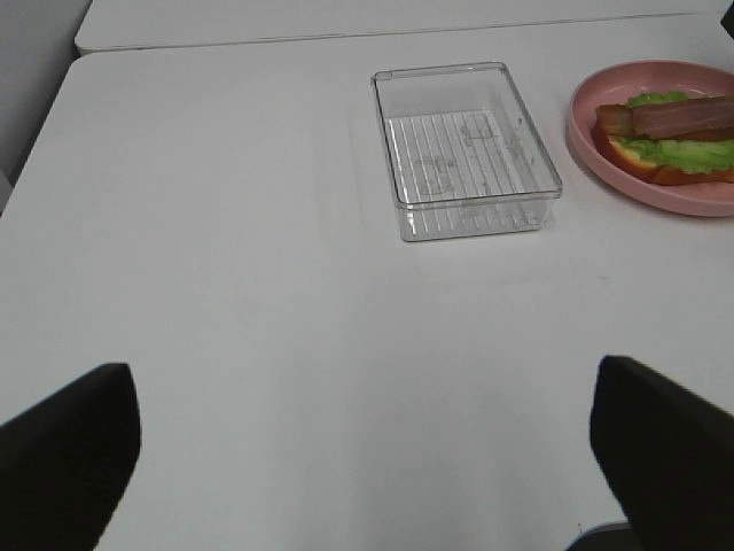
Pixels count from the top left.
Prompt: i need the depth for the surface at [220, 126]
Measure in millimeters.
Response: 585mm

Prompt: i need the depth for the surface at [449, 247]
Measure in millimeters.
Response: 474mm

Prompt: i need the depth for the surface at [34, 271]
Measure in millimeters.
Response: 463mm

Prompt: i need the depth for the surface at [548, 313]
Measure in millimeters.
Response: 428mm

